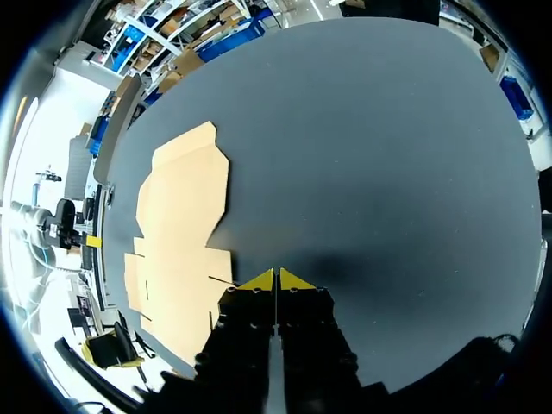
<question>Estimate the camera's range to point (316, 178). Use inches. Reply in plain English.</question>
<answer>From where the picture was taken, point (316, 178) is about 6.5 in away.</answer>
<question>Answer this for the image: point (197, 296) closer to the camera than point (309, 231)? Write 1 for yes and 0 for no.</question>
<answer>0</answer>
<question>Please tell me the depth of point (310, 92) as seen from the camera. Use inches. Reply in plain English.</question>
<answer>Point (310, 92) lies at roughly 7.1 in from the camera.</answer>
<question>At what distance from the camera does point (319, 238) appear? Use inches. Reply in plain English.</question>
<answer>The photo places point (319, 238) at a depth of 6.1 in.</answer>
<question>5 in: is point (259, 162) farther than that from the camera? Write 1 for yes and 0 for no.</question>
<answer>1</answer>
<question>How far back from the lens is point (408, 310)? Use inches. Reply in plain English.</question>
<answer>The camera sees point (408, 310) at a depth of 4.3 in.</answer>
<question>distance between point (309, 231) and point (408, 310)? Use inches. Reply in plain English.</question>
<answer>A straight line from point (309, 231) to point (408, 310) would be 4.7 in long.</answer>
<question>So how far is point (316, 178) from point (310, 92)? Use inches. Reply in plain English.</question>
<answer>Point (310, 92) lies at a distance from point (316, 178) of about 4.3 in.</answer>
